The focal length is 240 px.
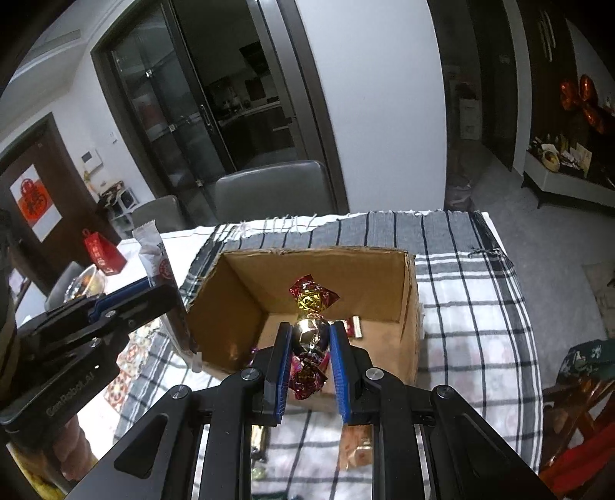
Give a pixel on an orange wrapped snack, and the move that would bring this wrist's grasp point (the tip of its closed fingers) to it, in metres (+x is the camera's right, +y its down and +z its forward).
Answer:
(355, 450), offset (0.047, 0.166, 0.068)

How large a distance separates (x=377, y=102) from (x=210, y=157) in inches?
45.86

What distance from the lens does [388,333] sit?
0.32 meters

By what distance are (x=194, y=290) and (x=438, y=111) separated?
1.25 metres

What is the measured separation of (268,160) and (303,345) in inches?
129.15

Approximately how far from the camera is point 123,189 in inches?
61.89

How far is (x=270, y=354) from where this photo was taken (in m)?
0.10

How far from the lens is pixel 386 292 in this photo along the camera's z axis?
0.906 ft

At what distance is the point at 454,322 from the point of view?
30.1 centimetres

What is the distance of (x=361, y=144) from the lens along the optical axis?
110.9cm

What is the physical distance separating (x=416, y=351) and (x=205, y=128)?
1659mm

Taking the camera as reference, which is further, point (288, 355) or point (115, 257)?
point (115, 257)

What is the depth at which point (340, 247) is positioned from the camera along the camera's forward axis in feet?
0.81

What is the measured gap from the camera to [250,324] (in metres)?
0.35

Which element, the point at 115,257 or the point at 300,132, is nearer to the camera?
the point at 115,257

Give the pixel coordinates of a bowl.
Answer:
[87,284]

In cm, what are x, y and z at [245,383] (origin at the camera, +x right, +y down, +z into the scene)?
(-2.3, 4.2, 7.4)

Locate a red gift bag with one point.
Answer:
(103, 253)

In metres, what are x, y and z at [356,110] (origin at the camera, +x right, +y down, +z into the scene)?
(0.221, -0.759, 0.971)

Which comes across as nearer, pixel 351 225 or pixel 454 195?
pixel 351 225

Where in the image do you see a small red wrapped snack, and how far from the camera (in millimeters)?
(353, 327), 328 millimeters
